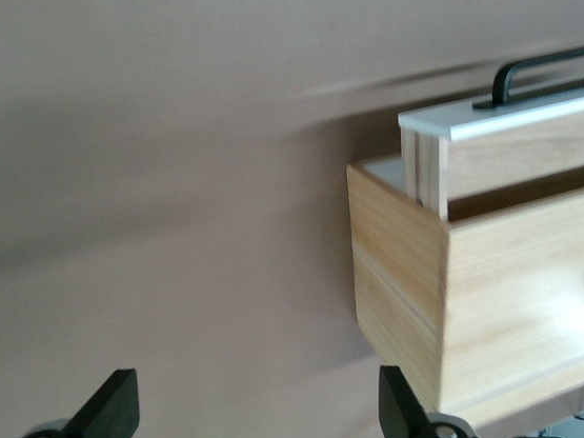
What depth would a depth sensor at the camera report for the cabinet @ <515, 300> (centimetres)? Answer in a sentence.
The camera is 37.9 cm from the cabinet @ <515, 300>.

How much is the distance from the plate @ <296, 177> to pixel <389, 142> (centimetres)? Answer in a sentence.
I don't see the plate anywhere in the frame.

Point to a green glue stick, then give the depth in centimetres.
I can't tell, because I don't see any green glue stick.

